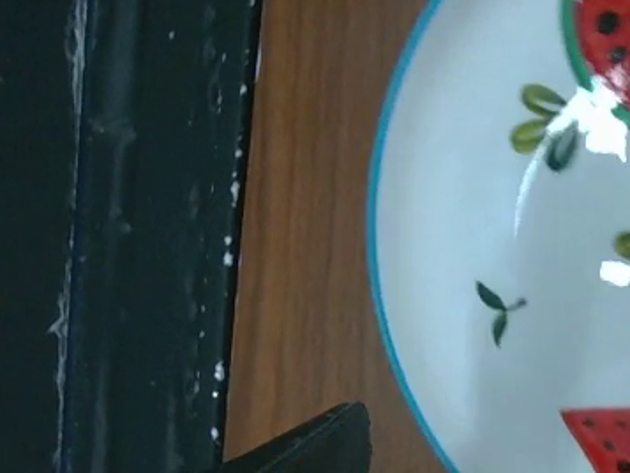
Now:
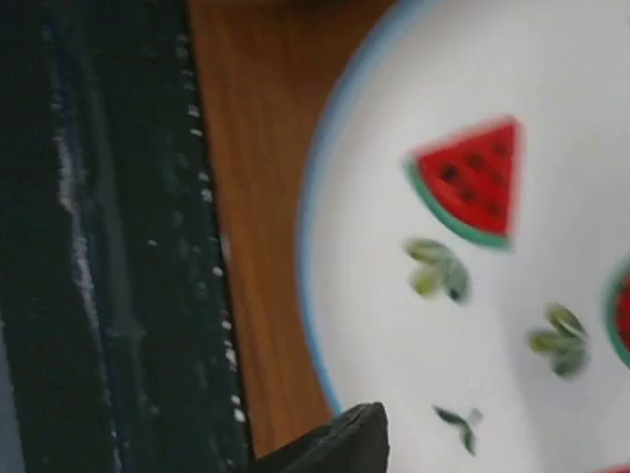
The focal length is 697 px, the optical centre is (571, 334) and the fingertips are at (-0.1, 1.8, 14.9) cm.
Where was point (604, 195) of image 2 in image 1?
out of view
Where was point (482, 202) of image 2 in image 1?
out of view
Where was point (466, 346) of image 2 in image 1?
[543, 225]
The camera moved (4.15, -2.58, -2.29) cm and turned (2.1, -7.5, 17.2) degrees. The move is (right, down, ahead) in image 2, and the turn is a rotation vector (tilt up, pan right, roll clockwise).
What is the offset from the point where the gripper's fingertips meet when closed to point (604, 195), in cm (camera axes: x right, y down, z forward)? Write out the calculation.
In image 1: out of view, so can't triangulate
Estimated depth ~ 18.3 cm
Right of the camera = (x - centre x) * depth / focal length = (604 - 571) * 18.3 / 697 = 0.9 cm
Down from the camera = (y - centre y) * depth / focal length = (195 - 334) * 18.3 / 697 = -3.6 cm
Offset = (right, down, depth) - fingertips = (0.9, -3.6, 18.3) - (-0.1, 1.8, 14.9) = (1.0, -5.4, 3.4) cm
Would closing now pinch that exact spot? no
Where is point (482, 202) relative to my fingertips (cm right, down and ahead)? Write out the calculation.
In image 1: out of view, so can't triangulate
Estimated depth ~ 19.0 cm
Right of the camera = (x - centre x) * depth / focal length = (482 - 571) * 19.0 / 697 = -2.4 cm
Down from the camera = (y - centre y) * depth / focal length = (202 - 334) * 19.0 / 697 = -3.6 cm
Offset = (right, down, depth) - fingertips = (-2.4, -3.6, 19.0) - (-0.1, 1.8, 14.9) = (-2.3, -5.4, 4.1) cm
Would closing now pinch that exact spot? no
